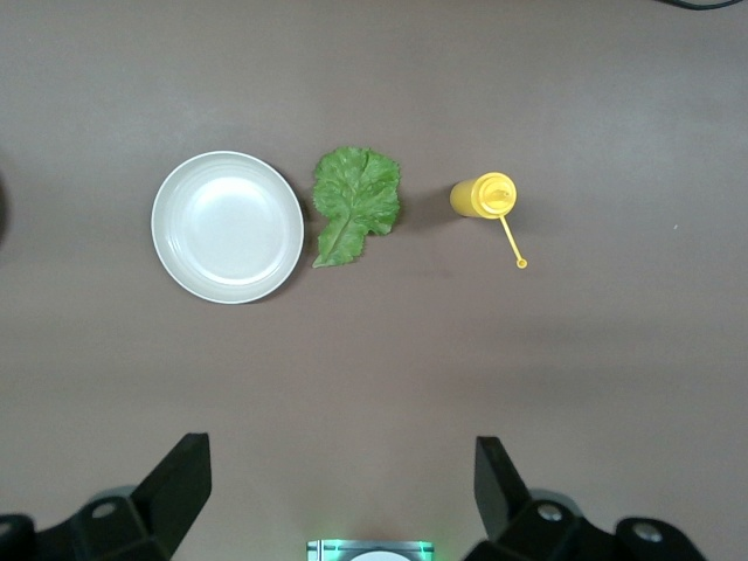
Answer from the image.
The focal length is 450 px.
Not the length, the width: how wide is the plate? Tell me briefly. The physical width of the plate comes out to 8.0 in.
